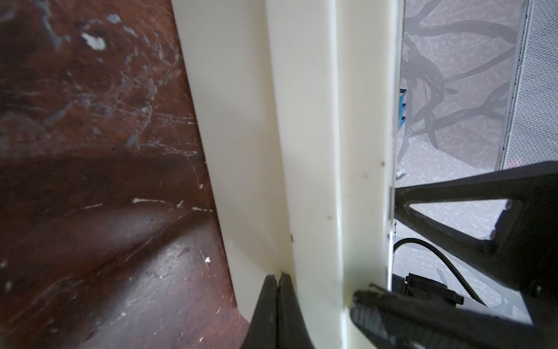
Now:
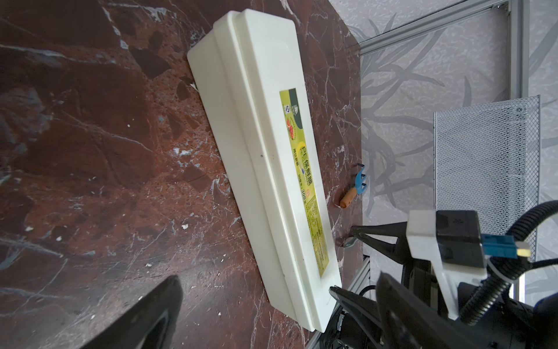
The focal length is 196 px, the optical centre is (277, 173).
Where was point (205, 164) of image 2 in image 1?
out of view
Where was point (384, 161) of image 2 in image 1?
[427, 90]
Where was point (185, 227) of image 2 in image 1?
[98, 45]
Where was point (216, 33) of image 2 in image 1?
out of view
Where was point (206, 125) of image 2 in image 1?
out of view
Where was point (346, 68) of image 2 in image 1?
out of view
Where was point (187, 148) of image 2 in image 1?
out of view
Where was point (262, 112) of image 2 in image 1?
out of view
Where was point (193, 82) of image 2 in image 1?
out of view
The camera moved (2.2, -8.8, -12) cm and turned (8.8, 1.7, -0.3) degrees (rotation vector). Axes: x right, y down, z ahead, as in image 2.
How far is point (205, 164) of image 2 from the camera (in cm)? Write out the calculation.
In image 1: out of view, so can't triangulate
Depth ≈ 21.9 cm
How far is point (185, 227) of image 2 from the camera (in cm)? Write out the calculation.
In image 1: (98, 45)
Lens distortion: small, but non-square pixels can throw off triangulation
Depth ≈ 20.3 cm
